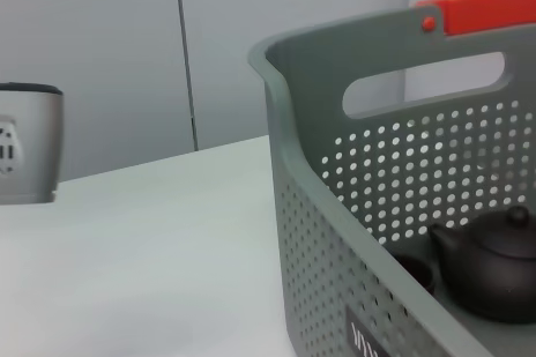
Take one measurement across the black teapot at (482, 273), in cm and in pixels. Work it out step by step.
Physical size: about 6.6 cm
Endpoints: (482, 213), (482, 317)
Apparent size = 317 - 213 = 104 px
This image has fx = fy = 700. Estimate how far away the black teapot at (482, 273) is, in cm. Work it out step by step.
Distance = focal length * physical size / apparent size = 700 * 6.6 / 104 = 44.4 cm
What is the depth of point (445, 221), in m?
0.483
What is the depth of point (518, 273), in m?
0.421
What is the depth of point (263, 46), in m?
0.384
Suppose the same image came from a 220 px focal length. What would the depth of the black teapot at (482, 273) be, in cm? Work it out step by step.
Distance = focal length * physical size / apparent size = 220 * 6.6 / 104 = 14.0 cm
